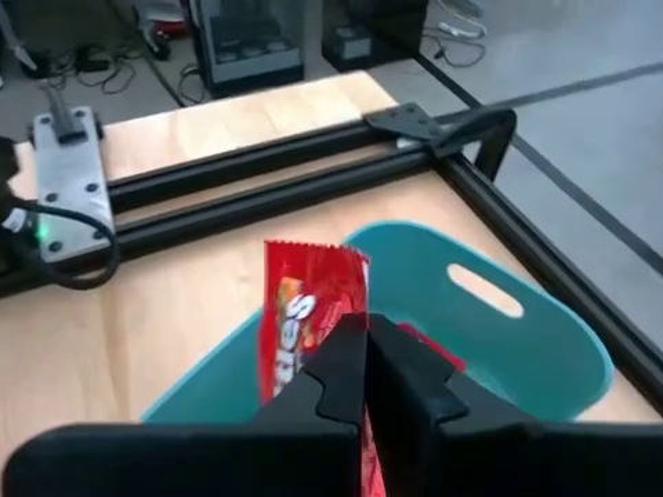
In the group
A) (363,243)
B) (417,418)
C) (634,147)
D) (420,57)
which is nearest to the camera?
(417,418)

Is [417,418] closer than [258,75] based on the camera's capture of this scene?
Yes

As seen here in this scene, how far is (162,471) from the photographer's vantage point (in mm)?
35

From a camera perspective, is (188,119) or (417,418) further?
(188,119)

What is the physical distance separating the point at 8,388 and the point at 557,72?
8.808 feet

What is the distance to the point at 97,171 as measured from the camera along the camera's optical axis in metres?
0.36

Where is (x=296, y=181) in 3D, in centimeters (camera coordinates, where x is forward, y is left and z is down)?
(37.7, 3.0, -5.6)

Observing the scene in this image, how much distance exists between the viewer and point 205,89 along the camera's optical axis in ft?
6.76

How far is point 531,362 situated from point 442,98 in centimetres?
208.2

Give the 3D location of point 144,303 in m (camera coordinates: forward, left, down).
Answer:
(0.315, 0.133, 0.039)

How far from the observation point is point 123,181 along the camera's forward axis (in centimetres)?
36.5

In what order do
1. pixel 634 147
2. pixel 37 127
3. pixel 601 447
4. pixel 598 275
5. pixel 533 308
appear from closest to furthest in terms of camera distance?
pixel 601 447, pixel 533 308, pixel 37 127, pixel 598 275, pixel 634 147

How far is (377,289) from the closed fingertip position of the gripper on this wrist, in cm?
18.8

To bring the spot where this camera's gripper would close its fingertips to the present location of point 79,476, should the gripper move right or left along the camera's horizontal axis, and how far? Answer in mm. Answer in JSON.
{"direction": "left", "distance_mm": 28}

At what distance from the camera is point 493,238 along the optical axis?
0.37 meters

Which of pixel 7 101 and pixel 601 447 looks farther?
pixel 7 101

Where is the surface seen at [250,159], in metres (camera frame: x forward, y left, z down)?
(0.390, 0.070, -0.077)

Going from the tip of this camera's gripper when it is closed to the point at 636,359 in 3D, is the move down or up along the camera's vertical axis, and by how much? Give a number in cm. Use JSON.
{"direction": "down", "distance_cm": 5.1}

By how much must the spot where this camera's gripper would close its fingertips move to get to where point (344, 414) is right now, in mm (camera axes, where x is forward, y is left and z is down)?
(-49, 6, 3)

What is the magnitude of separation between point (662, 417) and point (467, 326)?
0.13m

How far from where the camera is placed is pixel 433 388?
6.8 centimetres

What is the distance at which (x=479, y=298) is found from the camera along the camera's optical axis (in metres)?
0.26

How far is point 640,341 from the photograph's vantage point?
0.29 m

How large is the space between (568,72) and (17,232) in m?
2.67

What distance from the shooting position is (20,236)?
30.5 cm

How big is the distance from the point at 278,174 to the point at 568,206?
1.56 meters
